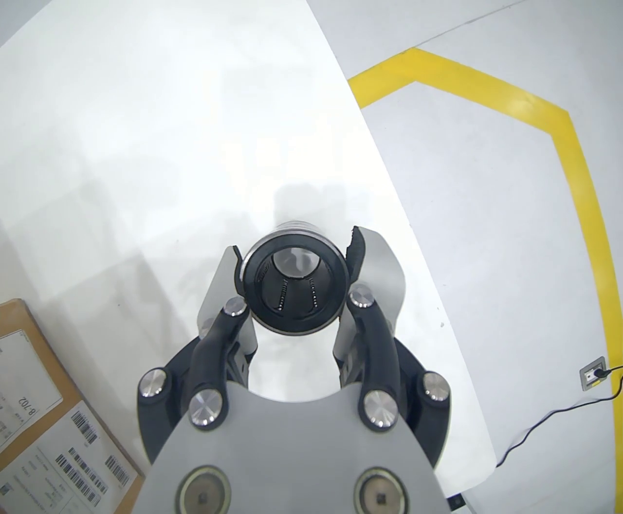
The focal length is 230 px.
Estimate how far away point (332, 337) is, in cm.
19.0
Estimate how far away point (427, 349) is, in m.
0.19
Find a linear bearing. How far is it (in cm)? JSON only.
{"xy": [294, 292], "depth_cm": 12.2}
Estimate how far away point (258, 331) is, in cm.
19.1
